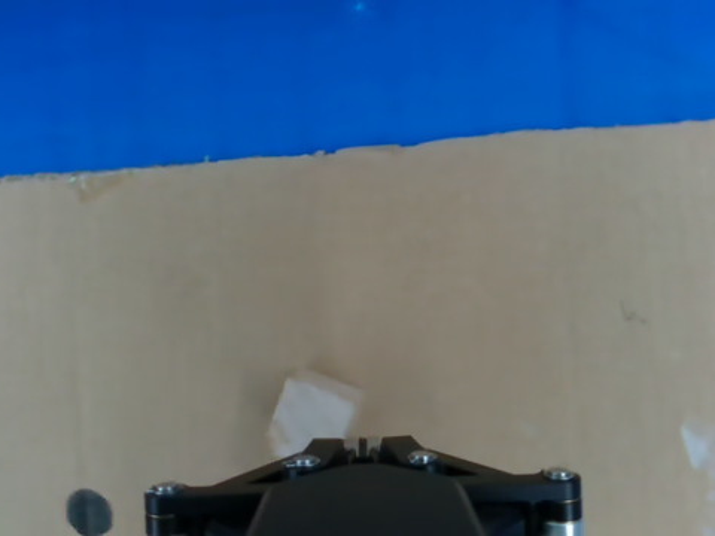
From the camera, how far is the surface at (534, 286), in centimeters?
The surface at (534, 286) is at a depth of 29.4 centimeters.

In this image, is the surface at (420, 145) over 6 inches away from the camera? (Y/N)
Y

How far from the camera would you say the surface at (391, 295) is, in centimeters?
The depth of the surface at (391, 295) is 30.1 centimeters.

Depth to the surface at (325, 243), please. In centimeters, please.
From the lens, the surface at (325, 243) is about 30.5 centimeters away.

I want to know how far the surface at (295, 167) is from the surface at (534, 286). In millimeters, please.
As the crow flies, the surface at (295, 167) to the surface at (534, 286) is 120 millimeters.

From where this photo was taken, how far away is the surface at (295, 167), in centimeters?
In camera coordinates, the surface at (295, 167) has a depth of 30.9 centimeters.

